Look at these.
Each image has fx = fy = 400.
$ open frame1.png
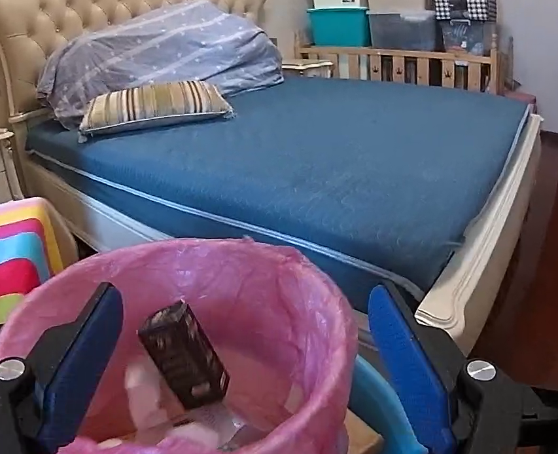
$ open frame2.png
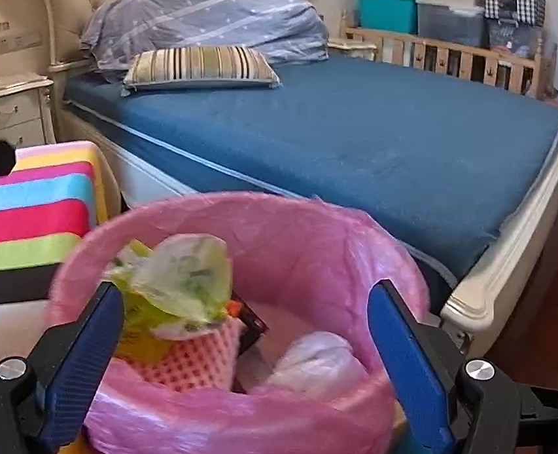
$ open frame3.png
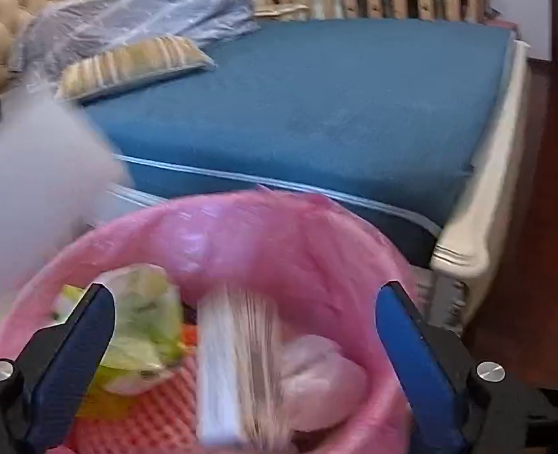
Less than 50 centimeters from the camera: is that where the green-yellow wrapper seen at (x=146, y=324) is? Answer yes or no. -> Yes
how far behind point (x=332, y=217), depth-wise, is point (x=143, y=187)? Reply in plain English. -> Around 75.4 centimeters, I think.
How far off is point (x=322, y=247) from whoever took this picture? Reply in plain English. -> 26.7 centimeters or so.
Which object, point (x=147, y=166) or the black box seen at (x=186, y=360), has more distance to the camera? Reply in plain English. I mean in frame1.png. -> Point (x=147, y=166) sits farther back.
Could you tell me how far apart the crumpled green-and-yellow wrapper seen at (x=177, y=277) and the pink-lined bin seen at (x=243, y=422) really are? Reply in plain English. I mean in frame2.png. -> Somewhere around 13.6 centimeters.
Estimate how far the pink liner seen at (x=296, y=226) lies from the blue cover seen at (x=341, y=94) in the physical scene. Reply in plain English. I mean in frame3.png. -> Just about 68.9 centimeters.
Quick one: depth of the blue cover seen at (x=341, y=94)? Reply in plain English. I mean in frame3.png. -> Approximately 88.2 centimeters.
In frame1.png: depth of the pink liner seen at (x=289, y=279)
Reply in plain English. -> That's 30.1 centimeters.
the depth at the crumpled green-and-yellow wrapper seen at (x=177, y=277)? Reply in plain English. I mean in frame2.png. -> About 26.6 centimeters.
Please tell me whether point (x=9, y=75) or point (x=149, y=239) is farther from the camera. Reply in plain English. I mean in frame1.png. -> That's point (x=9, y=75).
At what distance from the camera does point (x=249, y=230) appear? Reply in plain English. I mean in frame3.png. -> Maybe 29.4 centimeters.
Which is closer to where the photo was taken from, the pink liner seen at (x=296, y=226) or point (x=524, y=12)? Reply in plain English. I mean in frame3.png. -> Should be the pink liner seen at (x=296, y=226).
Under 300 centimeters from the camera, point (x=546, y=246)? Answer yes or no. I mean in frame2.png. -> Yes
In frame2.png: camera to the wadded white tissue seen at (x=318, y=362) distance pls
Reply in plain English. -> Somewhere near 29.2 centimeters.
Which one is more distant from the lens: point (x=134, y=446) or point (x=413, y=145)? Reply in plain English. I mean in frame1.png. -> Farther: point (x=413, y=145)
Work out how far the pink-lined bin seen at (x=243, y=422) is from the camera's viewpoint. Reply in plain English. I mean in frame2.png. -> About 15.0 centimeters from the camera.
